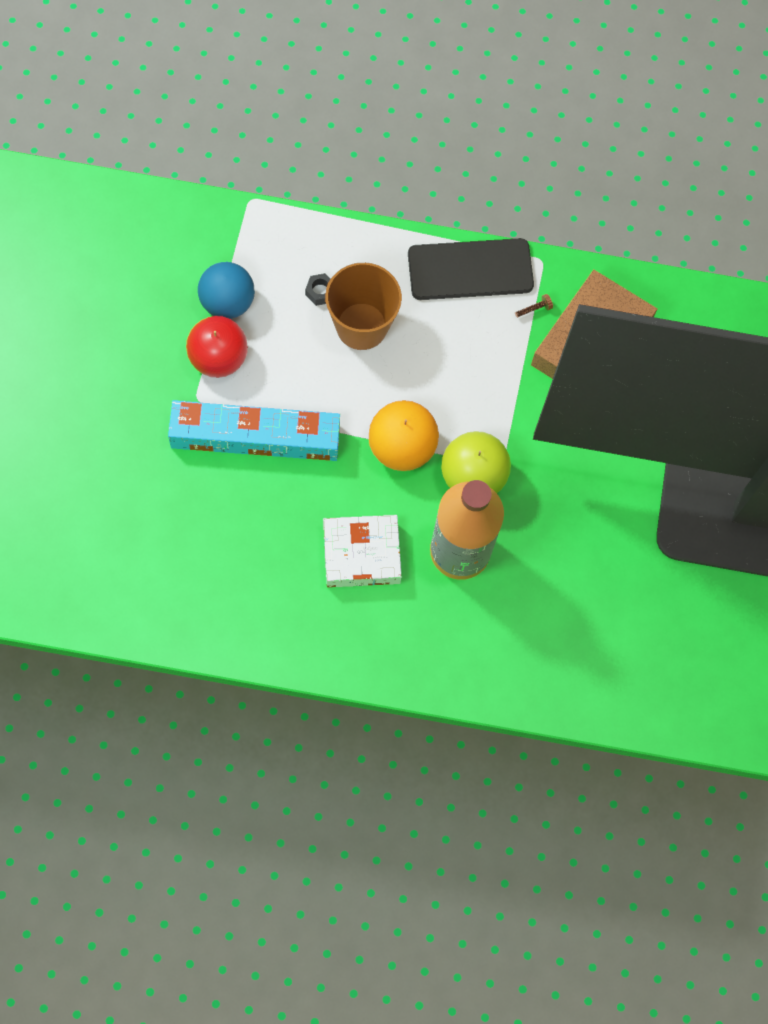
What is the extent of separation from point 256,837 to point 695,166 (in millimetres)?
1372

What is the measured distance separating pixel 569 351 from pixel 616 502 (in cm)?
35.2

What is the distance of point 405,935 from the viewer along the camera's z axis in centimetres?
250.0

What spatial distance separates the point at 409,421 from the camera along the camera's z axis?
187.4 cm

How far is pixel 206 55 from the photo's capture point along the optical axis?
116.18 inches

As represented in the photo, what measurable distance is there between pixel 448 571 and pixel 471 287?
1.171 feet

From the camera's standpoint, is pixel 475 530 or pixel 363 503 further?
pixel 363 503

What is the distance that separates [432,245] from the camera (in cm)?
201.5

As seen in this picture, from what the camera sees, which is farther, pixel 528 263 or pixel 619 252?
pixel 619 252

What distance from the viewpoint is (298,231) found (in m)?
2.023

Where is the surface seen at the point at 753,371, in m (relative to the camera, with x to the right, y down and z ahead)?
(0.351, -0.133, 1.595)

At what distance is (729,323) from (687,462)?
0.251 meters

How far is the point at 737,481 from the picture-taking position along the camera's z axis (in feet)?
6.351

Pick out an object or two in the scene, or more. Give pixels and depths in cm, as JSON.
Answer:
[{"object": "bottle", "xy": [466, 529], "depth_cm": 175.0}, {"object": "cup", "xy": [363, 304], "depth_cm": 199.2}]

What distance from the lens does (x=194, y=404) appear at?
6.254ft

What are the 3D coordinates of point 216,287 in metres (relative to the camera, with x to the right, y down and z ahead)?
(-0.192, -0.257, 1.926)

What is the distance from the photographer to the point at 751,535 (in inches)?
75.44

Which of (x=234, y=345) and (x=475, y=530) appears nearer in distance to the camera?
(x=475, y=530)
